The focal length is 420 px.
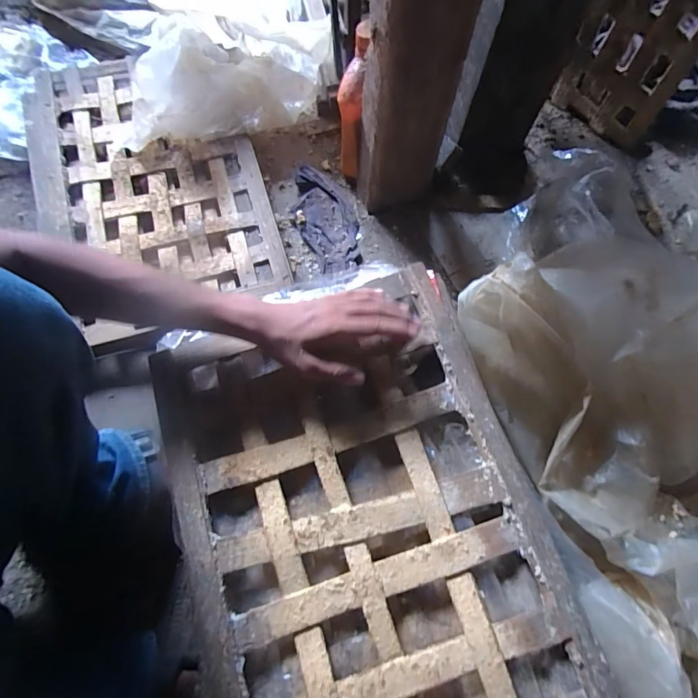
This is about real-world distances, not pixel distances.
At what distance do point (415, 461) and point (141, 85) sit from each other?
0.71 metres

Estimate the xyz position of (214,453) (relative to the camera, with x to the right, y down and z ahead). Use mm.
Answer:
(-139, 109, 436)

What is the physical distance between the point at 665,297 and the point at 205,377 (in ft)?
1.64

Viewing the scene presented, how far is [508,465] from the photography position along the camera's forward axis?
1.380 ft

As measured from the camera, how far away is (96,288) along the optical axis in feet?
1.29

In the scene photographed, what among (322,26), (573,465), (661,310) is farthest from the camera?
(322,26)

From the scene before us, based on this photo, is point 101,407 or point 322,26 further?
point 322,26

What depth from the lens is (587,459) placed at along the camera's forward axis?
0.49 m

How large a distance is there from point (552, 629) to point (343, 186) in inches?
26.48

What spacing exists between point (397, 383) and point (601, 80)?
2.152 feet

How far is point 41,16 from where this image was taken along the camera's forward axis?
840 mm

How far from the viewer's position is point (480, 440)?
1.425 ft

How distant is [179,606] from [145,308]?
15.46 inches

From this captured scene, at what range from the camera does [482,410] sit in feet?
1.43

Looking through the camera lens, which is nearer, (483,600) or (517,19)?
(483,600)

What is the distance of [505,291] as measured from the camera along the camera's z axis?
44.8 centimetres

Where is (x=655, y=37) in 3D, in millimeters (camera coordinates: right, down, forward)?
(444, -453, 610)

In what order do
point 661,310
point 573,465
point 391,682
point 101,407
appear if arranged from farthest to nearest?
1. point 101,407
2. point 573,465
3. point 661,310
4. point 391,682

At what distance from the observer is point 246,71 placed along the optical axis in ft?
2.36

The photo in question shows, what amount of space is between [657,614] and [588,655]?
0.395ft

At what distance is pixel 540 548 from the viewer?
1.306 feet

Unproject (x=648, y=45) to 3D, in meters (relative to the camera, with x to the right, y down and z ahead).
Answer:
(0.444, -0.449, 0.622)

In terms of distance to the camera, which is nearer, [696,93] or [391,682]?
[391,682]
